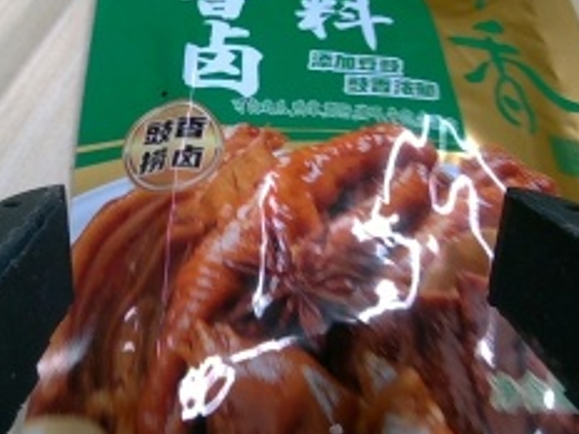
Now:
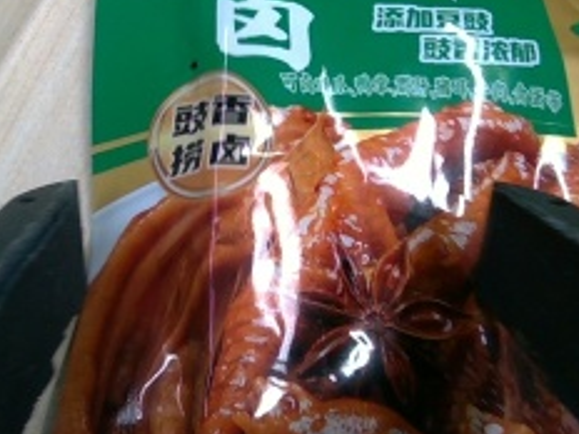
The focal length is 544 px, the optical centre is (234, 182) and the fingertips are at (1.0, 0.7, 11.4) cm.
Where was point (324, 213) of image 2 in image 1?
[260, 203]
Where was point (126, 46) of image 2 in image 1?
[114, 72]
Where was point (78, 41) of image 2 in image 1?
[75, 67]
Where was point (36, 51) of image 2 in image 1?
[41, 72]
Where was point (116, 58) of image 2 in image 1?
[106, 81]
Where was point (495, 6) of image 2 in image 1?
[406, 56]
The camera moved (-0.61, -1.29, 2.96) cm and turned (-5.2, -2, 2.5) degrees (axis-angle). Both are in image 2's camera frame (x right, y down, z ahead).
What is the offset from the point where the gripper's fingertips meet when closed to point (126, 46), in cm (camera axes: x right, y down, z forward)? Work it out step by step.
In image 1: (114, 72)
Lens distortion: small
With the camera's turn undone = (114, 72) rotated by (5.2, 2, -2.5) degrees = (125, 26)
Shift in y = 26 - 46 = -20 px
Pixels from centre = 26 - 182 = -156 px
Depth = (focal length · move down - pixels from centre · move ahead) / shift = (544 · (-1.29) - (-156) · 2.96) / (-20) = (-701.76 - (-461.76)) / (-20) = -240 / (-20) = 12.0 cm
Right of the camera = (x - centre x) · depth / focal length = (126 - 234) · 12.0 / 544 = -2.4 cm
Down from the camera = (y - centre y) · depth / focal length = (46 - 182) · 12.0 / 544 = -3.0 cm
From the fingertips = (right, down, depth) - fingertips = (-2.4, -3.0, 12.0) - (1.0, 0.7, 11.4) = (-3.4, -3.7, 0.6) cm
Would closing now pinch that exact spot? no
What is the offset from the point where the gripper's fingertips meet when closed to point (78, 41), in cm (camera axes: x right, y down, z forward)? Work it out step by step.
In image 1: (75, 67)
Lens distortion: small
With the camera's turn undone = (75, 67) rotated by (5.2, 2, -2.5) degrees = (86, 22)
Shift in y = 22 - 41 = -19 px
Pixels from centre = 22 - 182 = -160 px
Depth = (focal length · move down - pixels from centre · move ahead) / shift = (544 · (-1.29) - (-160) · 2.96) / (-19) = (-701.76 - (-473.6)) / (-19) = -228.16 / (-19) = 12.0 cm
Right of the camera = (x - centre x) · depth / focal length = (78 - 234) · 12.0 / 544 = -3.4 cm
Down from the camera = (y - centre y) · depth / focal length = (41 - 182) · 12.0 / 544 = -3.1 cm
From the fingertips = (right, down, depth) - fingertips = (-3.4, -3.1, 12.0) - (1.0, 0.7, 11.4) = (-4.4, -3.8, 0.6) cm
Would closing now pinch that exact spot? no
